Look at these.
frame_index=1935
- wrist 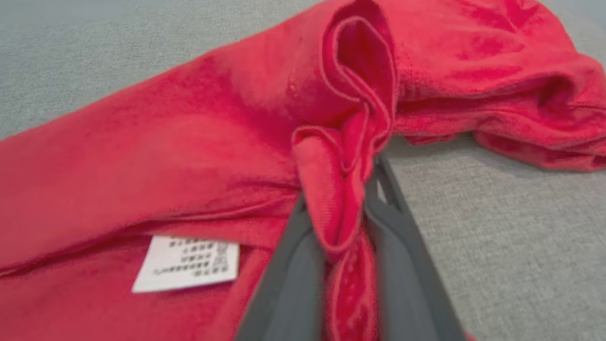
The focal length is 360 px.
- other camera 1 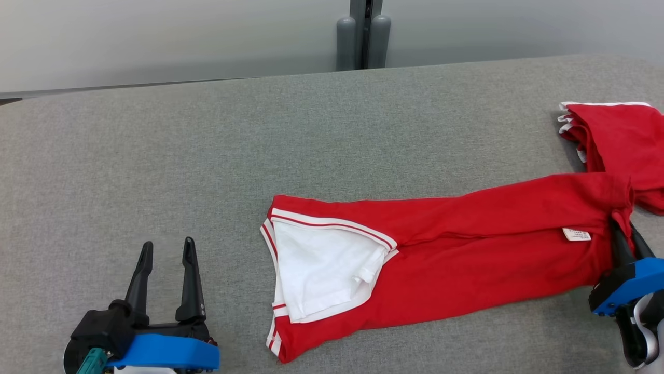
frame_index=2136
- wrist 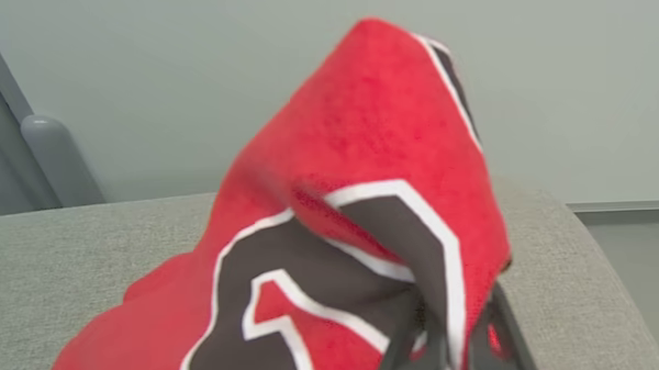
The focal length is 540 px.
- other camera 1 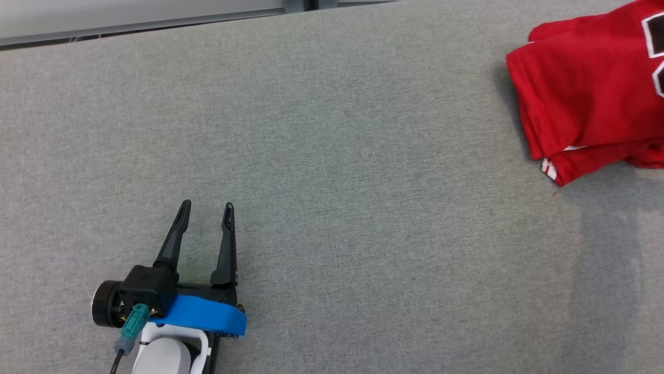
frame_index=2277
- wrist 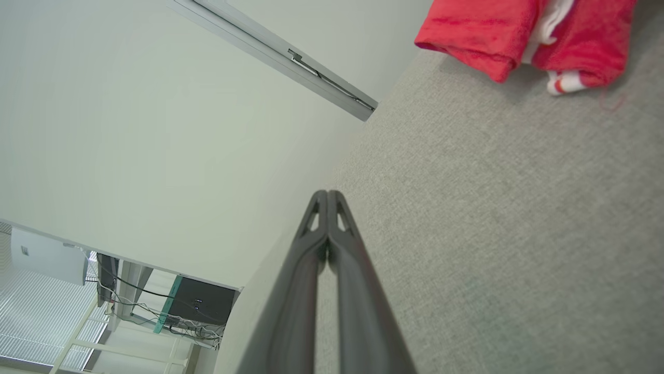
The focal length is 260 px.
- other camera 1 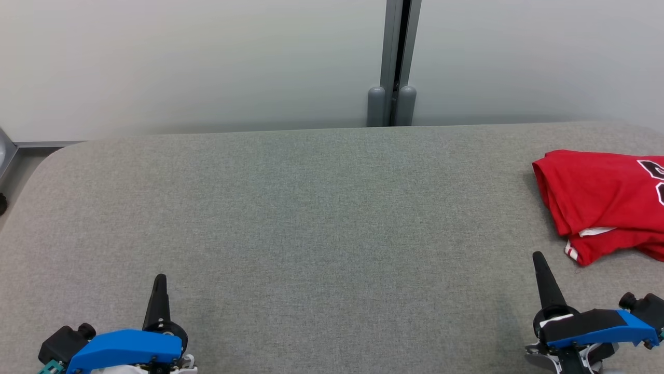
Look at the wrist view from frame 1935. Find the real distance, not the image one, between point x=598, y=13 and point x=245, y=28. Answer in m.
0.778 m.

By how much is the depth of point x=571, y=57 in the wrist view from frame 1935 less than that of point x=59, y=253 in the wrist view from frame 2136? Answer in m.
0.197 m.

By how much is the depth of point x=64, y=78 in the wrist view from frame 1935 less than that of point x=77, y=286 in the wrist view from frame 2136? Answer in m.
0.076 m.

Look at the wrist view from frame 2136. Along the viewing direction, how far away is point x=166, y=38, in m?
0.563 m.

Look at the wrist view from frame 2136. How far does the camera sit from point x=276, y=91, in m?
0.607 m.

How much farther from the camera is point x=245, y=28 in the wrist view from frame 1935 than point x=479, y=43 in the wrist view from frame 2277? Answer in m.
0.093 m.

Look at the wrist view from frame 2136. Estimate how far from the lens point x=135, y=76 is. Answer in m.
0.586 m.

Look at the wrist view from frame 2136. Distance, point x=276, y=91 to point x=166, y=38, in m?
0.108 m.

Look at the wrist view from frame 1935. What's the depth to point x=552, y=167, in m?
0.155 m.

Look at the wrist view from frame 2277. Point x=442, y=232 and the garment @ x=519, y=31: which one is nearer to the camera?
The garment @ x=519, y=31.

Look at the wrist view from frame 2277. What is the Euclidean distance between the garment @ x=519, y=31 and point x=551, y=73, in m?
0.038 m.

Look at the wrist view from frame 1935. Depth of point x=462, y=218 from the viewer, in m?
0.149 m.

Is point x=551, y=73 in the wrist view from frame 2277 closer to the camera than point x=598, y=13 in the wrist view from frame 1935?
Yes.

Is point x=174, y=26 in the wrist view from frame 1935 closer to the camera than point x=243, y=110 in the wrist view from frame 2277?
Yes.

